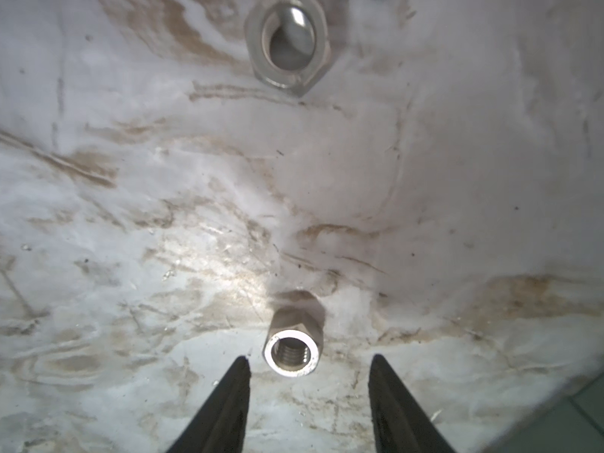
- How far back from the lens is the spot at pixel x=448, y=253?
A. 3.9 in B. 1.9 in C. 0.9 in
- A
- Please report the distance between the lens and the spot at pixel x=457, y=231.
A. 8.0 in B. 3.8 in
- B
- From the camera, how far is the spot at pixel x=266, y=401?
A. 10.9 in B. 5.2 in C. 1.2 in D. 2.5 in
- B
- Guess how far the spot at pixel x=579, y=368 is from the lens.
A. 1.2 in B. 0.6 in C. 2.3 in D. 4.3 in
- D
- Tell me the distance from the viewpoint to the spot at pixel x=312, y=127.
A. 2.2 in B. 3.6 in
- B
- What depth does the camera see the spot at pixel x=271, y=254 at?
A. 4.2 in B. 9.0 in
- A
